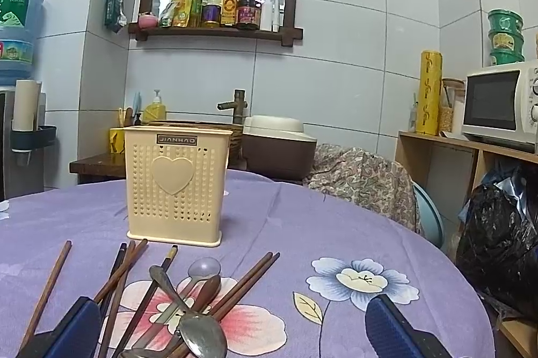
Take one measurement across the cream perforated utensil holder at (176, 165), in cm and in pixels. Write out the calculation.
Real size ≈ 13.2 cm
Opposite edges: (126, 182), (224, 188)
Size in the image = sqrt((224 - 126)^2 + (188 - 182)^2) = 98 px
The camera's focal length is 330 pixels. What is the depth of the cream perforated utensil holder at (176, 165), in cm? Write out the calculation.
Depth = focal length * real size / size in the image = 330 * 13.2 / 98 = 44.4 cm
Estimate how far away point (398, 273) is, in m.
0.393
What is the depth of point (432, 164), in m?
1.338
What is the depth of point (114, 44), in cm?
123.1
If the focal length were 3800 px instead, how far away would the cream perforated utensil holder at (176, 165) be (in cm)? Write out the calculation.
Depth = focal length * real size / size in the image = 3800 * 13.2 / 98 = 511.8 cm
